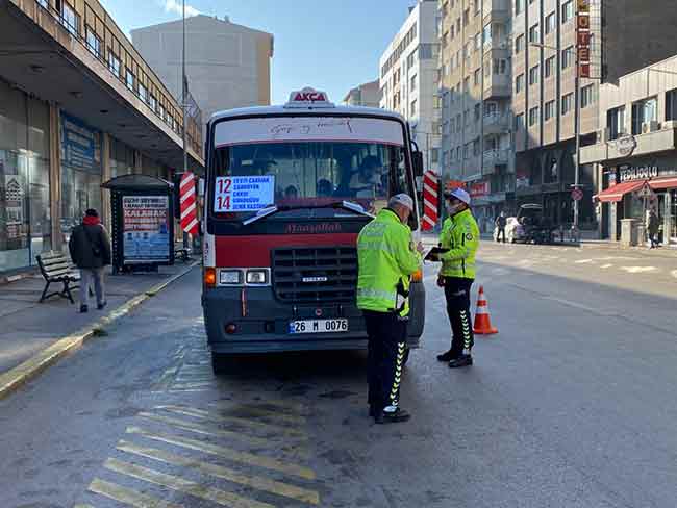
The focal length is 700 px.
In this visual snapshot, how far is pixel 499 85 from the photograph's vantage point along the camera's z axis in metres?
59.9

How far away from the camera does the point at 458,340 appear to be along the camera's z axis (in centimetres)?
770

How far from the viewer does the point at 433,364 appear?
779 cm

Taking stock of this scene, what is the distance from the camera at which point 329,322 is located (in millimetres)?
6621

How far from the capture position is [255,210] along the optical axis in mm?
6770

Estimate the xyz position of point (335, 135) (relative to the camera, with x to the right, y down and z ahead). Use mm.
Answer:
(-27, -1210, 7152)

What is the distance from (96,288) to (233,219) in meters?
6.63

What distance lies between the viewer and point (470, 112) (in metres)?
68.8

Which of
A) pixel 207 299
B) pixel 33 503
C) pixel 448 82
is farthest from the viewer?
pixel 448 82

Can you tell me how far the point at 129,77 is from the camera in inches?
1091

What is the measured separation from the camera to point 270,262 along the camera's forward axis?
21.7 ft

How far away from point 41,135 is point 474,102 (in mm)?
52404

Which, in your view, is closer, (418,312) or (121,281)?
(418,312)

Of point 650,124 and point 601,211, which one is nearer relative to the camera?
point 650,124

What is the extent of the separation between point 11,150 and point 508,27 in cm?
5119

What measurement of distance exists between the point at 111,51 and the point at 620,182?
2901 cm

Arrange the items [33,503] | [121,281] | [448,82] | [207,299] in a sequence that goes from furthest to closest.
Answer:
1. [448,82]
2. [121,281]
3. [207,299]
4. [33,503]

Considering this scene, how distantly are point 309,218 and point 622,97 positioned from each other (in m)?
36.8

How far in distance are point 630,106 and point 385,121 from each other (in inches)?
1374

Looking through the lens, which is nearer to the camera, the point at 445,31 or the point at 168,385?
the point at 168,385

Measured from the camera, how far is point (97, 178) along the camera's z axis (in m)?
26.4

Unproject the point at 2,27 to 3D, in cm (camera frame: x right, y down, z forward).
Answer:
(-612, -413, 1274)

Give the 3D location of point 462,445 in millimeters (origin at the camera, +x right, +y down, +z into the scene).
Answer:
(883, 1356, 4957)
